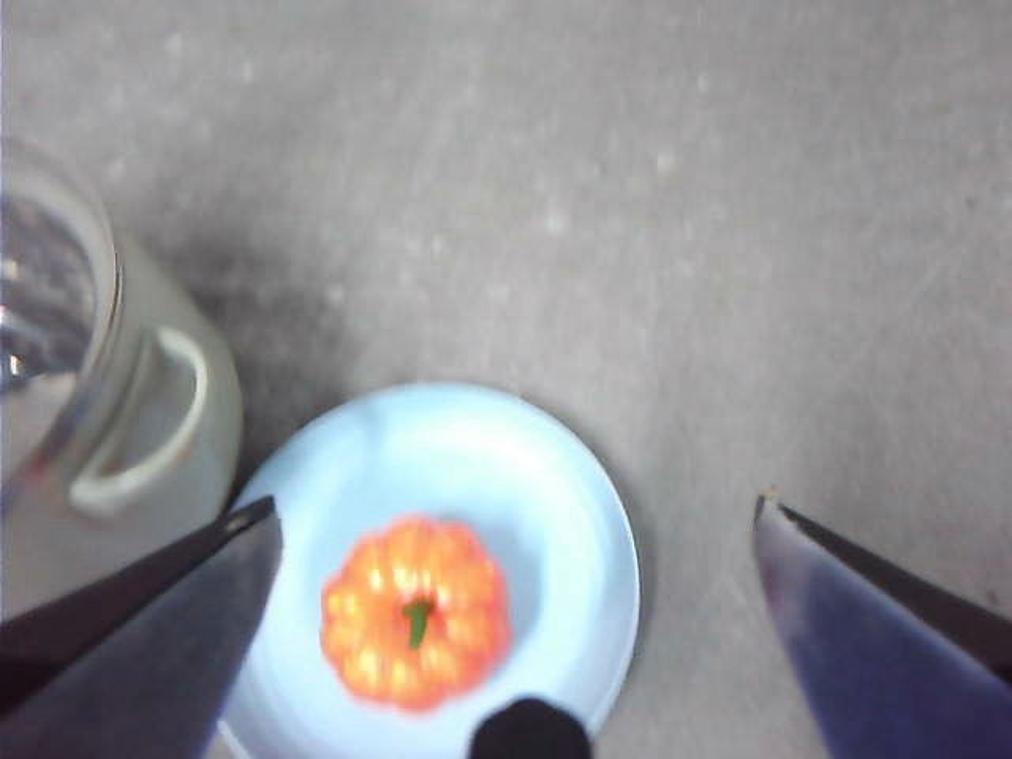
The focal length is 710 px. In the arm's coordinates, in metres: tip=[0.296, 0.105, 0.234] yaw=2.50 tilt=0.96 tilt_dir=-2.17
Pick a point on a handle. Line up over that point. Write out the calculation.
Handle: pixel (188, 424)
Where the gripper would land: (539, 711)
Gap right in the image ≈ -0.125 m
Gap up in the image ≈ 0.077 m
Image right, in the arm's axes = (cos(yaw), sin(yaw)) = (cos(2.50), sin(2.50)) = (-0.801, 0.598)
Image up, in the arm's axes = (-sin(yaw), cos(yaw)) = (-0.598, -0.801)
Move = gap right × image right + gap up × image up = -0.125 × (-0.801, 0.598) + 0.077 × (-0.598, -0.801) = (0.054, -0.136) m
Goal = tip + move = (0.296, 0.105) + (0.054, -0.136) = (0.350, -0.031) m
Distance to move = √(0.054² + (-0.136)²) = 0.146 m
Lined up to begin with (within 0.02 m)? 0.146 ≥ 0.02, so no
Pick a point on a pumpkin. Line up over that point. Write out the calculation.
Pumpkin: pixel (416, 614)
Where the gripper would land: (539, 711)
Gap right in the image ≈ -0.047 m
Gap up in the image ≈ 0.026 m
Image right, in the arm's axes = (cos(yaw), sin(yaw)) = (cos(2.50), sin(2.50)) = (-0.801, 0.598)
Image up, in the arm's axes = (-sin(yaw), cos(yaw)) = (-0.598, -0.801)
Move = gap right × image right + gap up × image up = -0.047 × (-0.801, 0.598) + 0.026 × (-0.598, -0.801) = (0.022, -0.049) m
Goal = tip + move = (0.296, 0.105) + (0.022, -0.049) = (0.318, 0.056) m
Distance to move = √(0.022² + (-0.049)²) = 0.054 m
Lined up to begin with (within 0.02 m)? 0.054 ≥ 0.02, so no
